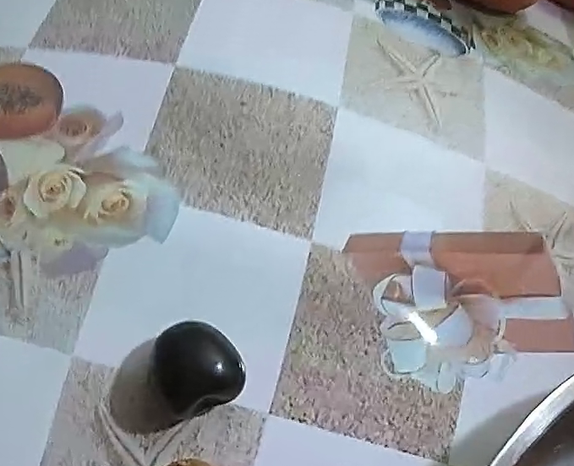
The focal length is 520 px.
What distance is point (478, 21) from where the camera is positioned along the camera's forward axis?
256 millimetres

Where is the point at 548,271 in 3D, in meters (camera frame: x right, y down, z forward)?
(0.111, 0.009, 0.200)

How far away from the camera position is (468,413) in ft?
0.561

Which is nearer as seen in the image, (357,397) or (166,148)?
(357,397)

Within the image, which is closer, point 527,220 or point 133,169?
point 133,169

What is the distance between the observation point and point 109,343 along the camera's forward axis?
159 millimetres

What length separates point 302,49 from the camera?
0.220 m

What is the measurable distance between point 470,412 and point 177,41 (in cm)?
18.6

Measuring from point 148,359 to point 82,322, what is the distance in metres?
0.026

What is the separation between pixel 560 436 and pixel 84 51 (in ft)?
0.792

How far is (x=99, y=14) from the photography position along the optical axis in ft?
0.702

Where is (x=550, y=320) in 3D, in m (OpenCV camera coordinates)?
(0.109, 0.028, 0.192)

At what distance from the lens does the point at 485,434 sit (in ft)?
0.555

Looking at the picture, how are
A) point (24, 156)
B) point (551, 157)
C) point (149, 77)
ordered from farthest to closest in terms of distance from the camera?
point (551, 157) → point (149, 77) → point (24, 156)

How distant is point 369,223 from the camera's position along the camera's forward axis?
19.2 centimetres

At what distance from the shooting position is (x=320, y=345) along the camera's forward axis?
0.171 m

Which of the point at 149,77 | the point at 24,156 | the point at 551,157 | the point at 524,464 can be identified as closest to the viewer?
the point at 524,464

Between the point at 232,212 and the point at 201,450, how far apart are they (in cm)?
8.3

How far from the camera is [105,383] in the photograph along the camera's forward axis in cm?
15.3

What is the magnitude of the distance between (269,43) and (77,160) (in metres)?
0.097

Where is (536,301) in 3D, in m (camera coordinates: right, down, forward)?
(0.102, 0.021, 0.193)

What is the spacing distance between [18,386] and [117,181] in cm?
8.1
